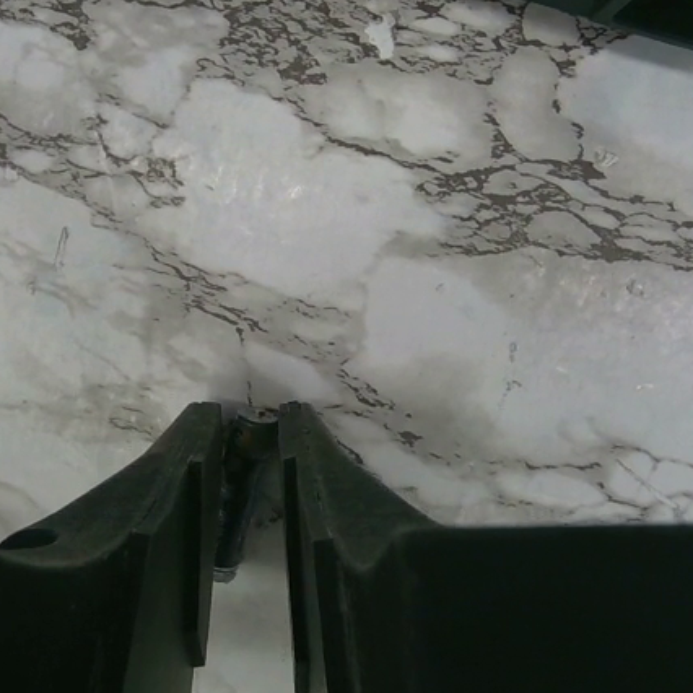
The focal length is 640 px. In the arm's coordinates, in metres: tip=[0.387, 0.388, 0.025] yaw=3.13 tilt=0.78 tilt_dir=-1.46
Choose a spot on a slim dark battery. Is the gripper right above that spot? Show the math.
Slim dark battery: pixel (238, 479)
Spot straight below the gripper: (251, 417)
Error right in the image ~ -0.004 m
Error up in the image ~ -0.015 m
Image right, in the arm's axes = (cos(yaw), sin(yaw)) = (cos(3.13), sin(3.13)) = (-1.000, 0.012)
Image up, in the arm's axes = (-sin(yaw), cos(yaw)) = (-0.012, -1.000)
Move = error right * image right + error up * image up = -0.004 * (-1.000, 0.012) + (-0.015) * (-0.012, -1.000) = (0.004, 0.015) m
New position = tip + move = (0.387, 0.388) + (0.004, 0.015) = (0.391, 0.403) m
Distance to move = sqrt(0.004**2 + 0.015**2) = 0.016 m
Lined up (within 0.02 m)? 0.016 < 0.02, so yes
